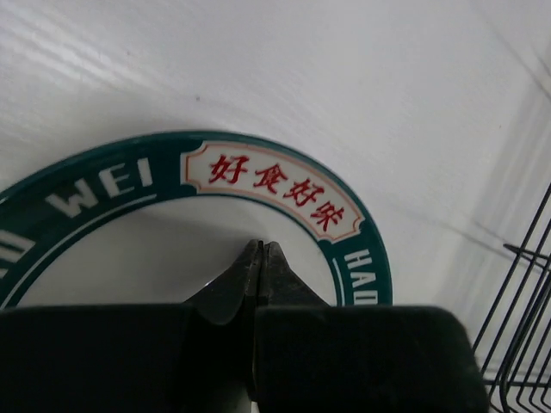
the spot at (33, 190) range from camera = 10 cm
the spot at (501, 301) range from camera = 27 cm
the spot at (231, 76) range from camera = 13 cm
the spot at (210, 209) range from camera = 14 cm
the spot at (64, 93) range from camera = 11 cm
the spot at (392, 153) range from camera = 18 cm
